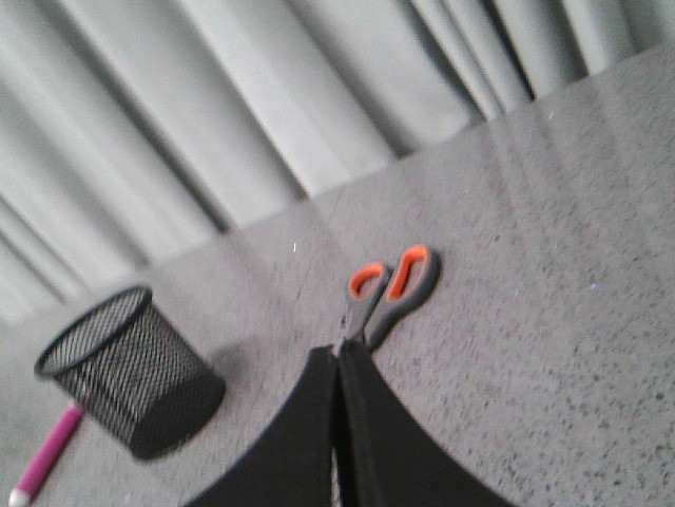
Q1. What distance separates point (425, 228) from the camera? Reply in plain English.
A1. 443 millimeters.

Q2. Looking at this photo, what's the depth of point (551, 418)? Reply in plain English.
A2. Its depth is about 231 millimeters.

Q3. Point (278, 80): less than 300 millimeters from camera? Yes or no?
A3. No.

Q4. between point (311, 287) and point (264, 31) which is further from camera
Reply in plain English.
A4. Point (264, 31) sits farther back.

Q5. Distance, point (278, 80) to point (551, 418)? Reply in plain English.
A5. About 491 millimeters.

